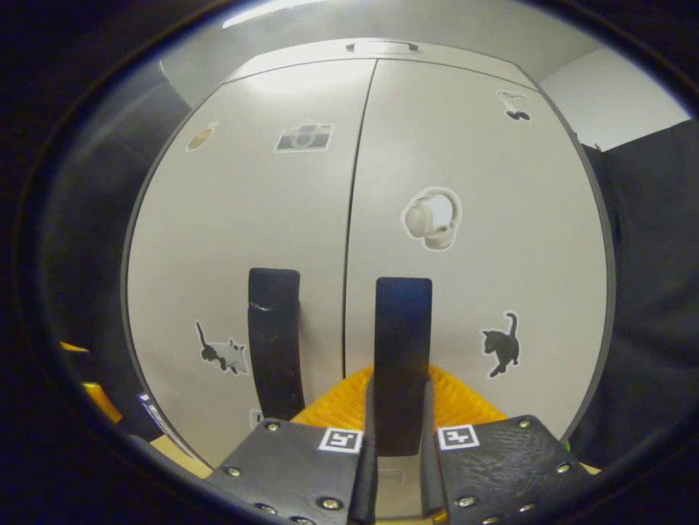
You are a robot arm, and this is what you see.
Measured from the camera, the point at column 255, row 296 is 123 millimeters away.
Seen from the camera, the point at column 529, row 272 lies at a depth of 140 millimeters.
The point at column 409, row 123 sits deeper in the scene than the point at column 478, row 364, by 39 millimeters.
In this image, the depth of the point at column 517, row 295 is roughly 139 millimeters.
The point at column 515, row 246 appears at a camera distance of 145 millimeters.
distance from the point at column 529, row 272 to the point at column 409, row 123 is roughly 182 millimeters
The estimated depth of the point at column 309, row 109 from the camera is 191 millimeters.
The actual distance between the point at column 517, row 295 and the point at column 309, row 109 is close to 276 millimeters.
